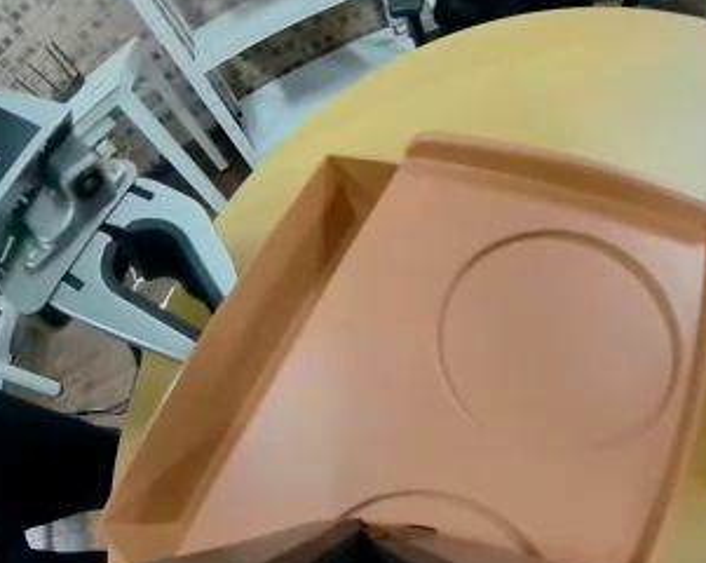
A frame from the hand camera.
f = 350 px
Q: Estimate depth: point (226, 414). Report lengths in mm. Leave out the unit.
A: 169
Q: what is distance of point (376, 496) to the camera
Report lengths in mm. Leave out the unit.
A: 88
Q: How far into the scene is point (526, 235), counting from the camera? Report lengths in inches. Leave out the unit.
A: 4.7
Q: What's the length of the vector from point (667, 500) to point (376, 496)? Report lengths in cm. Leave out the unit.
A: 8.0
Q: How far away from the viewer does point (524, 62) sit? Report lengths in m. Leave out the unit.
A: 0.290
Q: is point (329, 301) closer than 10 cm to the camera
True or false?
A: False.
